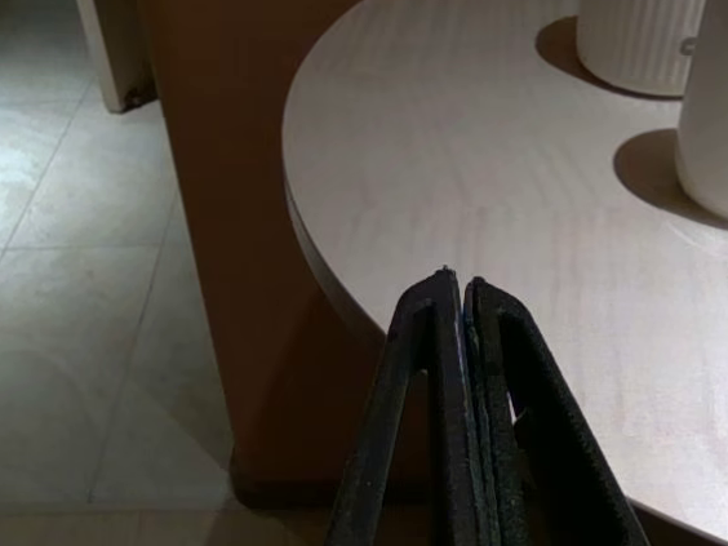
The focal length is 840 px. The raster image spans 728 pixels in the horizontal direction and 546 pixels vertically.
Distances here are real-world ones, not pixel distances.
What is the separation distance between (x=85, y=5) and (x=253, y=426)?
3.839ft

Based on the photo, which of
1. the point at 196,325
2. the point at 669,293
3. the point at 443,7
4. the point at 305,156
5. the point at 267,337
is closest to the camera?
the point at 669,293

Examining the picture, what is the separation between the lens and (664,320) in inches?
12.28

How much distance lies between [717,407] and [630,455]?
40 millimetres

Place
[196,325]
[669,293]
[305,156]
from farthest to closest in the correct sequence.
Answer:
[196,325] → [305,156] → [669,293]

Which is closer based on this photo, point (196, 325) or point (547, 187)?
point (547, 187)

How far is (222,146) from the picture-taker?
0.802 metres

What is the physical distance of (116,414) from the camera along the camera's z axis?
49.09 inches

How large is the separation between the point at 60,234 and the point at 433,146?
4.306 ft

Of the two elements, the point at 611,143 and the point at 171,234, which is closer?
the point at 611,143

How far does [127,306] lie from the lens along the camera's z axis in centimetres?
143.3

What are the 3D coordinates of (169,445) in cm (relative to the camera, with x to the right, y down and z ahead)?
(-27.9, 25.0, 120.0)

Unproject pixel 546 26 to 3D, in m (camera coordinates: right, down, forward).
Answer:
(0.111, -0.148, 0.519)

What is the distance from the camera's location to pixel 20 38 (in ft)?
7.334

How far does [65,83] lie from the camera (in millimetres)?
2038

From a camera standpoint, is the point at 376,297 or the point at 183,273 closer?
the point at 376,297

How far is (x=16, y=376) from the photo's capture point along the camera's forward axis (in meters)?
1.307

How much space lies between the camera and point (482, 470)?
92 mm

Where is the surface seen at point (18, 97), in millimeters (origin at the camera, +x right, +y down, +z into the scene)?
(-789, -398, 1979)

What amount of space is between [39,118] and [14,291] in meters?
0.596

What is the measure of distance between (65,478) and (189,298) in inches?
15.83

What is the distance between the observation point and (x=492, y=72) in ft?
1.554

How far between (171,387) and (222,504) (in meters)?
0.239
